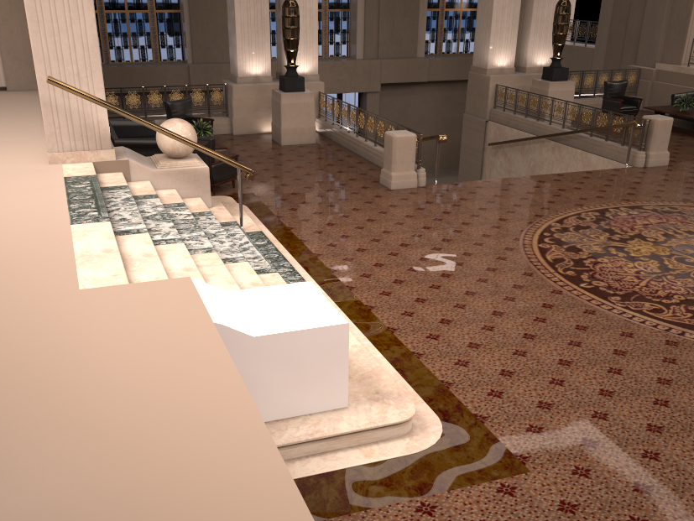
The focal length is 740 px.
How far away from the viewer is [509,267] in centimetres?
840

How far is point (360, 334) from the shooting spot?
6.69 m

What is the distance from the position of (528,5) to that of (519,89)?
6.03ft

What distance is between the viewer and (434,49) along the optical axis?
2476 cm

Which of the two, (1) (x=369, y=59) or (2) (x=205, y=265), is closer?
(2) (x=205, y=265)

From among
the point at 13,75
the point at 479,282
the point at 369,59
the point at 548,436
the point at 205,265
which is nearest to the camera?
the point at 548,436

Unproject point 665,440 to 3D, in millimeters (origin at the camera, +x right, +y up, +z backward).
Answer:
(2252, -1266, -5146)

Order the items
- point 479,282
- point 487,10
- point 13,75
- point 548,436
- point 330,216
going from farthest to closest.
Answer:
point 487,10
point 13,75
point 330,216
point 479,282
point 548,436

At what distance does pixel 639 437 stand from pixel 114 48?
64.4 ft

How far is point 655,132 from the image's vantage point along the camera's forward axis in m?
13.0

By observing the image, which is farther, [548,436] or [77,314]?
[548,436]

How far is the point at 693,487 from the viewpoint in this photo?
4.63 m

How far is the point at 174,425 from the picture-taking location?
3.49m

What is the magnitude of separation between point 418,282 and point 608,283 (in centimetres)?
204

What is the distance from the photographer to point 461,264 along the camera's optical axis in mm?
8455

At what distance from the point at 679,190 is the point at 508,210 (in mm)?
3107

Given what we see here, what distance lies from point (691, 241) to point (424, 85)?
53.4 ft

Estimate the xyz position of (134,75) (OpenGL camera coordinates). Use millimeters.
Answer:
(-5826, 5045, -20856)

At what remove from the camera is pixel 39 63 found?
825 cm

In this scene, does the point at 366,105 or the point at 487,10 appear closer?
the point at 487,10

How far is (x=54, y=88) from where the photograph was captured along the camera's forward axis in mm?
8376

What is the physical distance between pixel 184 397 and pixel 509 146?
14.1m

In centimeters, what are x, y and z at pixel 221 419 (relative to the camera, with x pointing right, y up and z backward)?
(-61, -77, -355)
